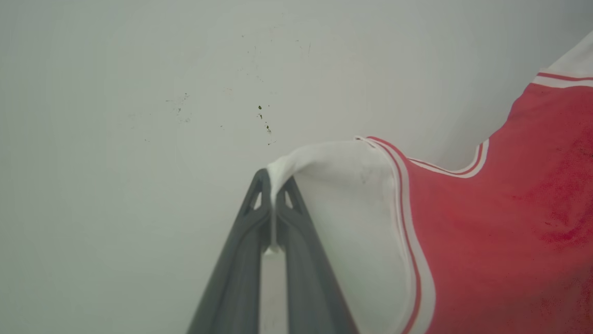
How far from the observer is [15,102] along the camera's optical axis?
24.3 centimetres

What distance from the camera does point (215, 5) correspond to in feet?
0.966

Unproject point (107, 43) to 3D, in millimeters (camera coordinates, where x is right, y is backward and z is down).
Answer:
(-214, -263, -140)

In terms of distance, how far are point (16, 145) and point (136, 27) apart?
188 mm

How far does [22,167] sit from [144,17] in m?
0.220

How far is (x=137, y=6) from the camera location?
0.265 m

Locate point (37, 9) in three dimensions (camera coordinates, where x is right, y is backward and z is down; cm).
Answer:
(-27.6, -23.2, -16.8)

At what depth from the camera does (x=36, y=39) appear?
23.8 centimetres

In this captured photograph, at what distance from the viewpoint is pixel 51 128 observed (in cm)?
25.8

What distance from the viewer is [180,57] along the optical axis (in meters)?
0.293

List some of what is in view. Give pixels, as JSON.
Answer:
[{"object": "shirt", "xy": [494, 238]}]

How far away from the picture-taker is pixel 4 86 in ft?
0.747

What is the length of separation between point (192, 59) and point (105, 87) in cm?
10.5

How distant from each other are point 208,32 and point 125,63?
0.104 metres

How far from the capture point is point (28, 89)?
24.5cm
